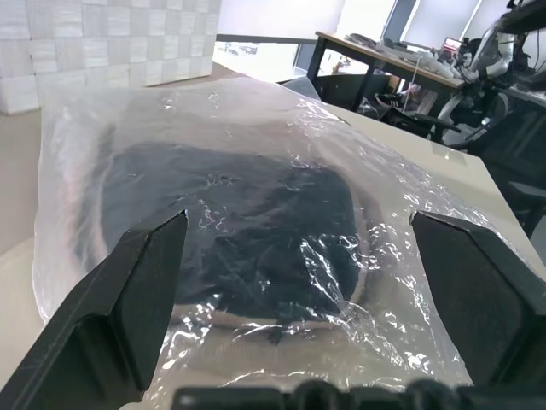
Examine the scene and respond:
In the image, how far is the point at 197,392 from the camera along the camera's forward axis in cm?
5.1

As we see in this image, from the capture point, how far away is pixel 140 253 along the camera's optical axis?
0.071 m

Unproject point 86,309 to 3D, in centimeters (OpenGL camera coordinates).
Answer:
(-3.3, -1.9, -5.9)

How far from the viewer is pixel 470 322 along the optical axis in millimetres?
74

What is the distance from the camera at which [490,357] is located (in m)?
0.067

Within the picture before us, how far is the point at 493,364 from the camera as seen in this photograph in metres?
0.067

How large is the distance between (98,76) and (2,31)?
0.297 ft

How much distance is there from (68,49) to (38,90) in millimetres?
44

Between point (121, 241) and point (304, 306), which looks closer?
point (121, 241)

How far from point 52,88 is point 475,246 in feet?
1.094

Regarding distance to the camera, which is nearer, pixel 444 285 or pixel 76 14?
pixel 444 285

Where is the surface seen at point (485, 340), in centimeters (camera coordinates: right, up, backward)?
(4.5, -2.8, -6.9)

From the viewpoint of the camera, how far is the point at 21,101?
264 millimetres

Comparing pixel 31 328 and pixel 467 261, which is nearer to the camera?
pixel 467 261

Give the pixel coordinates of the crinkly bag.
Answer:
(387, 281)

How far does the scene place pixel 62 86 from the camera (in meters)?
0.292

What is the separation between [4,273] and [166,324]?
10.6 centimetres

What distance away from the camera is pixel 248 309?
0.127 meters

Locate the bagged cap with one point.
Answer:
(230, 231)
